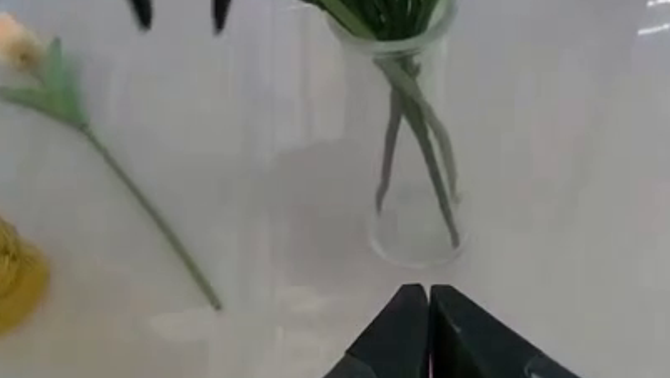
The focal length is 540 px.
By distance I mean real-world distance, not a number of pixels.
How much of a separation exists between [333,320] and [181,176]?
15.3 centimetres

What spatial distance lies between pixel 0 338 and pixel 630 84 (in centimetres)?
42.5

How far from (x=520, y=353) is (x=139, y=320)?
0.28 metres

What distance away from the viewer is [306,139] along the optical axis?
0.38m

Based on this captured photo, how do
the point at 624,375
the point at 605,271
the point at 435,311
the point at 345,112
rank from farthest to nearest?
the point at 345,112
the point at 605,271
the point at 624,375
the point at 435,311

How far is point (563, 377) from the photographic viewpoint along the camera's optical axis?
0.07 meters

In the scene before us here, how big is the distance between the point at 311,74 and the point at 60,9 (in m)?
0.27

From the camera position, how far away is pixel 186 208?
1.163 ft

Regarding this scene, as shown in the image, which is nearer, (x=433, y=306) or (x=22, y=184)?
(x=433, y=306)

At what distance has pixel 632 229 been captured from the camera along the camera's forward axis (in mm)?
292

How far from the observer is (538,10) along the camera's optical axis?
1.375 feet

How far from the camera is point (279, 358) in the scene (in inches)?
11.12

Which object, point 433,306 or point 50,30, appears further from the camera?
point 50,30

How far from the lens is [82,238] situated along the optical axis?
35.4cm

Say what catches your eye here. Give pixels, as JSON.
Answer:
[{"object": "clear glass vase", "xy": [411, 146]}]

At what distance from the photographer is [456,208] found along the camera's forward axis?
1.052 ft

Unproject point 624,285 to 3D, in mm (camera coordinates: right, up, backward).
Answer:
(154, -51, -274)

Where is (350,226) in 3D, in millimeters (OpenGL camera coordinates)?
(10, -23, -326)
